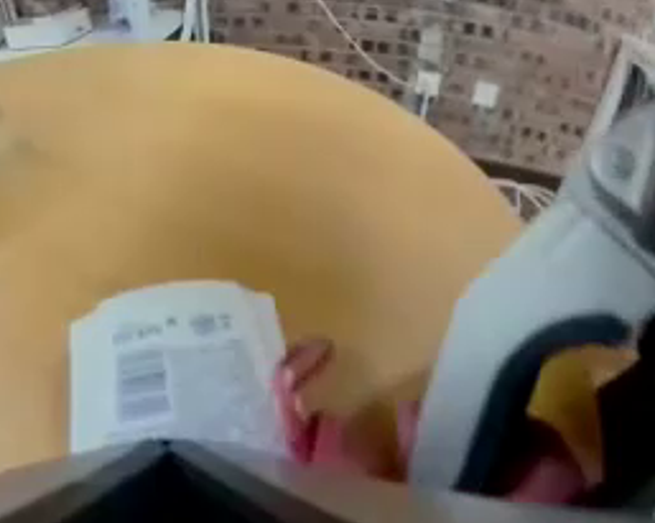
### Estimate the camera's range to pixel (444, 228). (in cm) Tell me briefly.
Pixel (444, 228) is at a depth of 29.5 centimetres.

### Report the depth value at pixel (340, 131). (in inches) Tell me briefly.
The distance between the lens and pixel (340, 131) is 14.7 inches.

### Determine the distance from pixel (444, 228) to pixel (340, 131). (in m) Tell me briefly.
The actual distance between pixel (444, 228) and pixel (340, 131) is close to 0.144 metres.

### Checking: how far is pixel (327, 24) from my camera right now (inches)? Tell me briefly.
Measured from the camera, pixel (327, 24) is 53.0 inches away.

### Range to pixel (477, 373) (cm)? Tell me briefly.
The camera is separated from pixel (477, 373) by 9.7 centimetres.

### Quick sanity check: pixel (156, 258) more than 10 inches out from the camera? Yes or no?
No.

